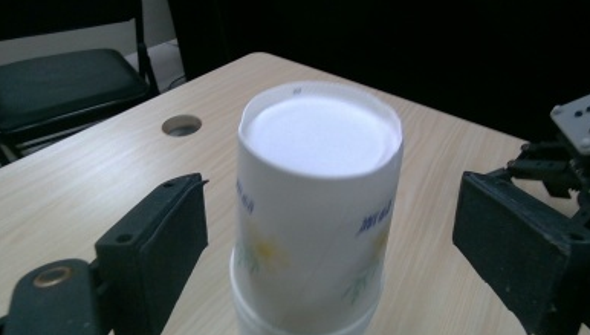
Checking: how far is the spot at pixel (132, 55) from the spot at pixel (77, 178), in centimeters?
Looks like 141.5 cm.
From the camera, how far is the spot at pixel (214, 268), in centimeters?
27.3 cm.
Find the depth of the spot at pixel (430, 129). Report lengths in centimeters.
Looks like 44.3 cm.
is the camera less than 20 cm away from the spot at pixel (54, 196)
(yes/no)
No
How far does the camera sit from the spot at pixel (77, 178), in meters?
Roughly 0.346 m.
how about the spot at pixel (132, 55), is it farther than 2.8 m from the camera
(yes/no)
No
